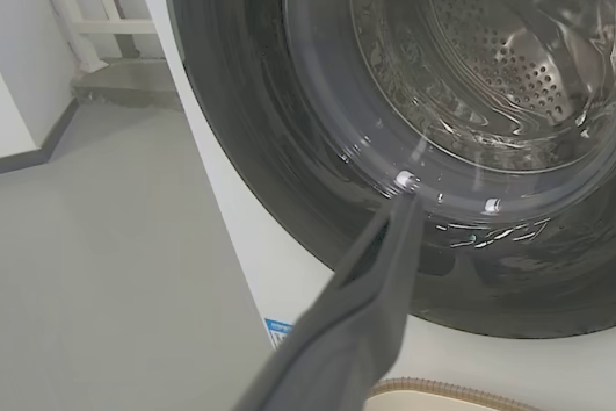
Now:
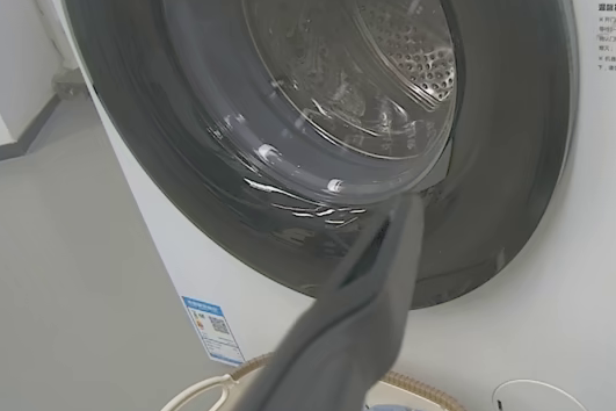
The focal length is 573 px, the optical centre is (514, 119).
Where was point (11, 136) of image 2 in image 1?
[33, 143]
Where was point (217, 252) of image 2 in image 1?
[314, 273]
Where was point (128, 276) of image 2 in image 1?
[179, 295]
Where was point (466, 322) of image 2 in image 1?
[607, 349]
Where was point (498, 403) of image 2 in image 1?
out of view
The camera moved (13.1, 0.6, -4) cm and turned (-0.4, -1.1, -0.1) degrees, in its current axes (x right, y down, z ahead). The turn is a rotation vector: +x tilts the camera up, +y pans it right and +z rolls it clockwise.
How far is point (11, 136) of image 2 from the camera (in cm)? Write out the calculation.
Same point in image 1: (33, 143)
Lens distortion: too large to triangulate
Estimated depth ≈ 133.4 cm
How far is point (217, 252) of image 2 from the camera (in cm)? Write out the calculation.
Same point in image 1: (314, 273)
Lens distortion: small
Without the rotation = (314, 273) rotated by (0.4, 1.1, 0.1) degrees = (326, 267)
Shift in x = 326 - 217 = 109 px
Pixels from centre = 326 - 514 = -188 px
Depth = (focal length · move right - pixels from centre · move ahead) / shift = (573 · 13.1 - (-188) · (-4)) / 109 = (7506.3 - 752) / 109 = 6754.3 / 109 = 62.0 cm
